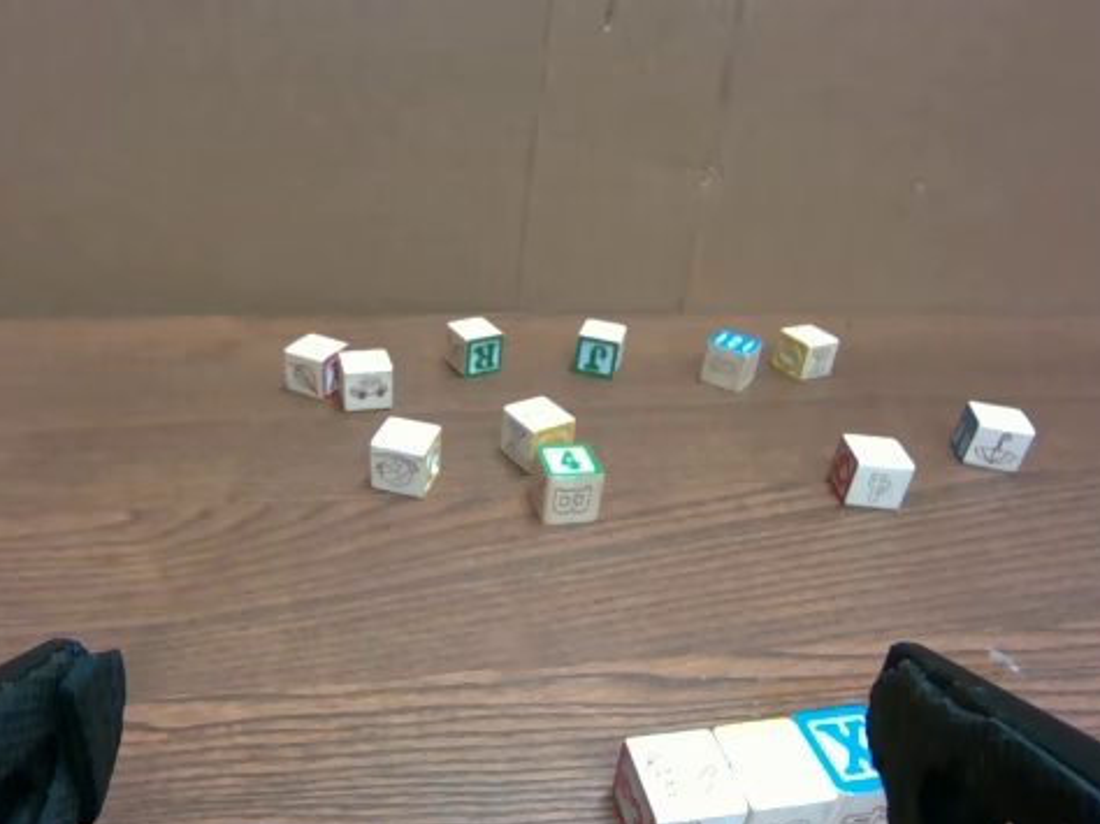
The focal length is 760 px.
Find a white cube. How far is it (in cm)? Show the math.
Location: (409, 439)
Endpoints: (398, 493), (412, 420)
Size in the image = √((412 − 398)² + (493 − 420)²) = 74 px
True size ≈ 4.0 cm
Depth = focal length × true size ÷ size in the image = 760 × 4.0 ÷ 74 = 41.1 cm
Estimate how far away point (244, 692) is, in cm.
29.0
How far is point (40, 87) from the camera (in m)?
0.53
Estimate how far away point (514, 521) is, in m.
0.39
